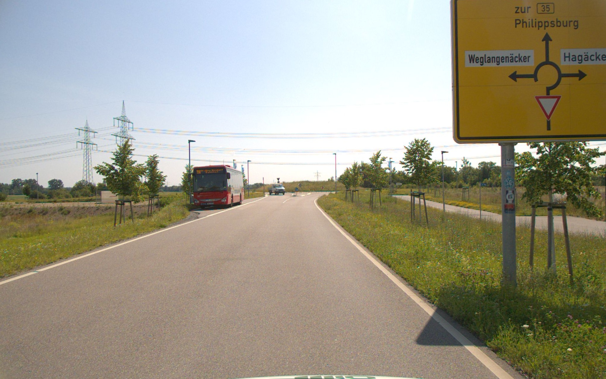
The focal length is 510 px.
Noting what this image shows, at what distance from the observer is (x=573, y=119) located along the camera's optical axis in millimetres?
8691

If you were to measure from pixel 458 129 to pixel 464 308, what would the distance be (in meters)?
3.54

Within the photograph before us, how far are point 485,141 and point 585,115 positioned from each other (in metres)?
1.67

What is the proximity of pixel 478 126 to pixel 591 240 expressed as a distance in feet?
38.5

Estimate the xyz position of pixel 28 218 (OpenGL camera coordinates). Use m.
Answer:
(-34.09, -3.66, -62.09)

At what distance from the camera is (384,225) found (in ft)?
61.8

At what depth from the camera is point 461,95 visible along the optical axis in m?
8.69

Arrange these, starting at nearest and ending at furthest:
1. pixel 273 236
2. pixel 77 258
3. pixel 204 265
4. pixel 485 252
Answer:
1. pixel 204 265
2. pixel 77 258
3. pixel 485 252
4. pixel 273 236

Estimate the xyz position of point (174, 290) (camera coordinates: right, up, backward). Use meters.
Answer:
(-1.97, -1.46, -7.49)

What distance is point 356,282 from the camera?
841 cm

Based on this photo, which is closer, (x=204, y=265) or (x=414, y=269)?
(x=414, y=269)

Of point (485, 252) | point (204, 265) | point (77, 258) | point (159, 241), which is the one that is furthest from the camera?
point (159, 241)

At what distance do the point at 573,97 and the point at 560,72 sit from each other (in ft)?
1.48

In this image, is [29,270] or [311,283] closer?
[311,283]

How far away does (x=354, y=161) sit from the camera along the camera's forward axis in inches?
2028

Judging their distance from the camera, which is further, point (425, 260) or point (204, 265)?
point (204, 265)

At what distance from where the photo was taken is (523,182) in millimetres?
11357

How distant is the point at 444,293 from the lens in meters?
7.02

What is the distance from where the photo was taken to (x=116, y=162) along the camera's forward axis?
75.1 feet

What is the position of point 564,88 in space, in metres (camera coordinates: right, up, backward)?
(4.37, 1.58, -8.68)

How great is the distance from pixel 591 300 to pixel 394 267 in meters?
3.58

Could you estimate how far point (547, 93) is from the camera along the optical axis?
8712 mm

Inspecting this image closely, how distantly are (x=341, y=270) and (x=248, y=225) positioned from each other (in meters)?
11.0
